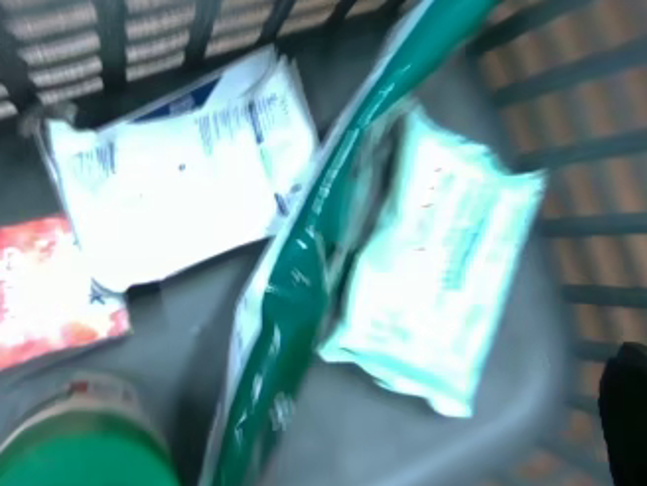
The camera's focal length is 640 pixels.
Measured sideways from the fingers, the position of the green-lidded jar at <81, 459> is 6.0 cm to the left.
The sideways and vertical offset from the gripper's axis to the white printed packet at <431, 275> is 7.1 cm to the right and 10.9 cm down.
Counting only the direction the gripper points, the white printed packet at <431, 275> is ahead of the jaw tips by 17.3 cm.
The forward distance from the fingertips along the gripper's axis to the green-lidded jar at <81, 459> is 6.4 cm.
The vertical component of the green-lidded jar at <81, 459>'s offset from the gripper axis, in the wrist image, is 9.7 cm down.
